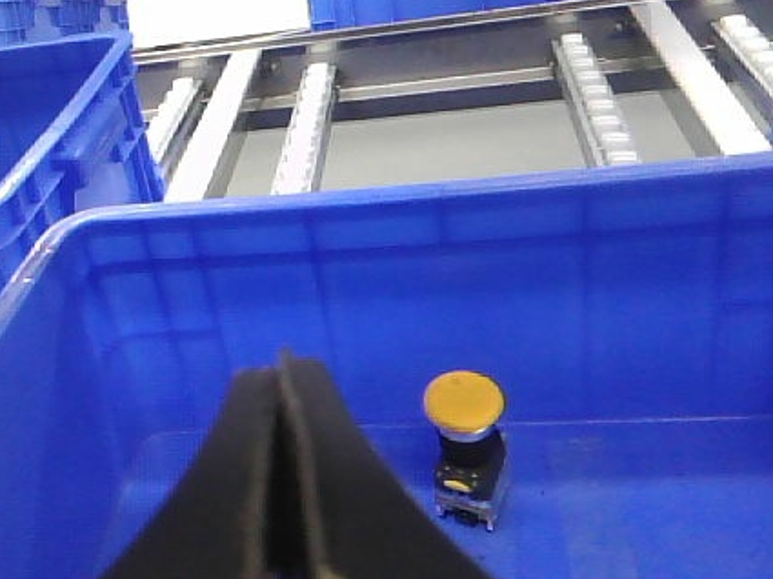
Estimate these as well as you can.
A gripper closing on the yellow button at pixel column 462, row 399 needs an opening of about 4 centimeters.
